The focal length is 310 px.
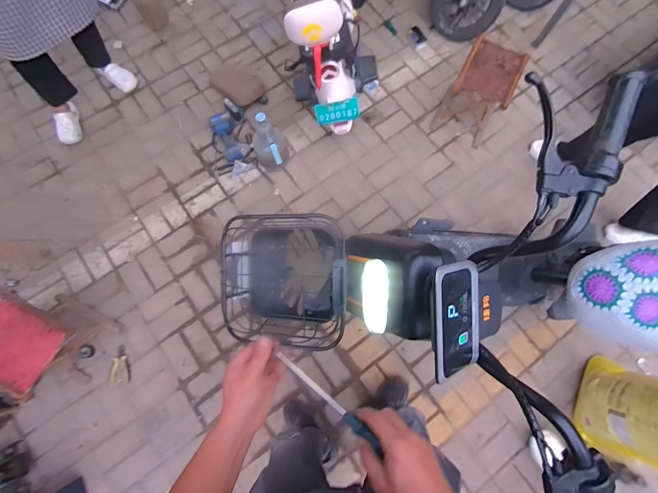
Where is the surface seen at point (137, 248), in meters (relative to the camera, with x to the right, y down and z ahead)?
(-0.866, 0.009, 1.410)

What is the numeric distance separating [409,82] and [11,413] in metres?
2.249

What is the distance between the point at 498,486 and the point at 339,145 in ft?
5.066

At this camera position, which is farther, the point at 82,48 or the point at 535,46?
the point at 535,46

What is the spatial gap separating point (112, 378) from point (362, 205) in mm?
1275

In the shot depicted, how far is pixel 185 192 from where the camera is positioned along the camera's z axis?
57.49 inches

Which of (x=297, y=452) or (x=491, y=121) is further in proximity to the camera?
(x=491, y=121)

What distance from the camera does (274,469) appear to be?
26.41 inches

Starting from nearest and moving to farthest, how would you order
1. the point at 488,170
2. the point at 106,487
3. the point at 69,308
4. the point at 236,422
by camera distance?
1. the point at 236,422
2. the point at 106,487
3. the point at 69,308
4. the point at 488,170

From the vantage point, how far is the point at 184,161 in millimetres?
1499

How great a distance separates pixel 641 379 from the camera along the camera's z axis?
1035 millimetres

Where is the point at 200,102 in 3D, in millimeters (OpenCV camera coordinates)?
(-652, -731, 1580)

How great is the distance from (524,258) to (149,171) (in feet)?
5.348

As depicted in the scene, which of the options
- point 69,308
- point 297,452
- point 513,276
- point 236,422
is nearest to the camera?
point 236,422

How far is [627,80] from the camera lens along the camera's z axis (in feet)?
1.261

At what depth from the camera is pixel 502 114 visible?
5.015ft

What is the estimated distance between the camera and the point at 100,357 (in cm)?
128.4

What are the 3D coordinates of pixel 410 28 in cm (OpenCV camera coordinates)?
(43.0, -115.6, 164.7)

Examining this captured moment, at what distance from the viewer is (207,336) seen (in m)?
1.314

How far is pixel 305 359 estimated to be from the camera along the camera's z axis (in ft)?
4.198

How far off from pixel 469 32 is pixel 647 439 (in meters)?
1.843

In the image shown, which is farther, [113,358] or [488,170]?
[488,170]

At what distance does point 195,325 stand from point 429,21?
1936 mm
